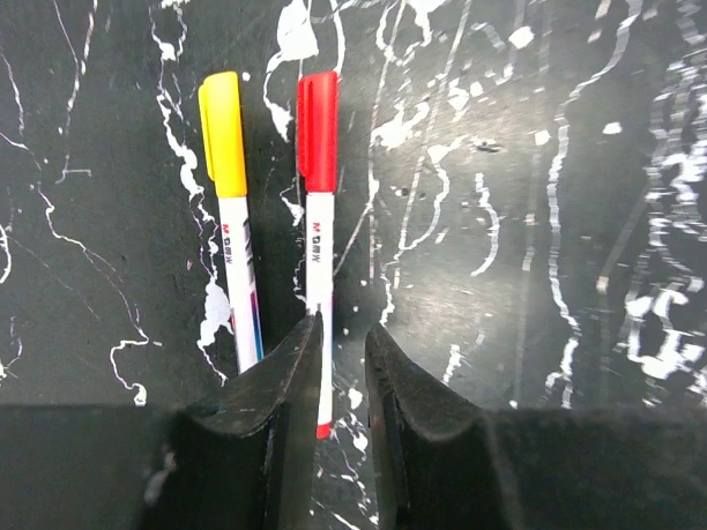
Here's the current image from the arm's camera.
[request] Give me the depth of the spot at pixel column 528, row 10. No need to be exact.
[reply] 6 inches
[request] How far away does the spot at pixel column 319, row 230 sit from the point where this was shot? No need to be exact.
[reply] 6 inches
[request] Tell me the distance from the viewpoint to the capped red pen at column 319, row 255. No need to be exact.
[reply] 7 inches
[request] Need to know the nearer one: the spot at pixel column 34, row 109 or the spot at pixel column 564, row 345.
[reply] the spot at pixel column 34, row 109
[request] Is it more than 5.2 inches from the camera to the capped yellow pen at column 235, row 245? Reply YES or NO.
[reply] YES
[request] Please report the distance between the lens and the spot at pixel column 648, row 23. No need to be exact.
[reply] 6 inches
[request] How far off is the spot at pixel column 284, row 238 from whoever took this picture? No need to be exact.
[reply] 7 inches
